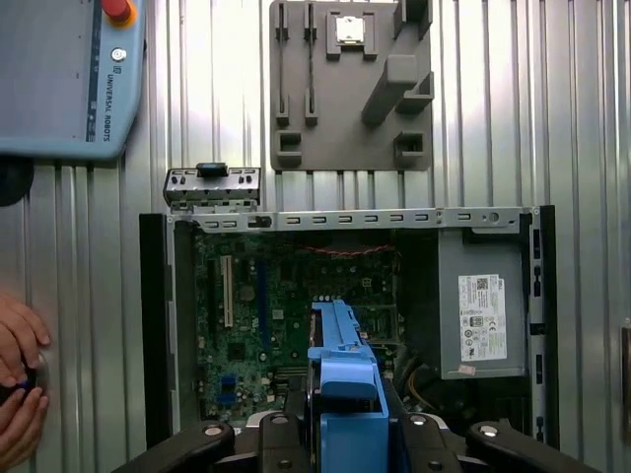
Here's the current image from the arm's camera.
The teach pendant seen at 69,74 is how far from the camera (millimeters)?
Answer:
459 mm.
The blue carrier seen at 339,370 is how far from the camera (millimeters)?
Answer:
127 mm.
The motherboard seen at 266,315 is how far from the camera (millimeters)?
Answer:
481 mm.
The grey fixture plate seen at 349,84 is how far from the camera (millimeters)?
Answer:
497 mm.
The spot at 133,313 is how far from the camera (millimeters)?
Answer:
494 mm.
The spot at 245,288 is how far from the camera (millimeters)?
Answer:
475 mm.
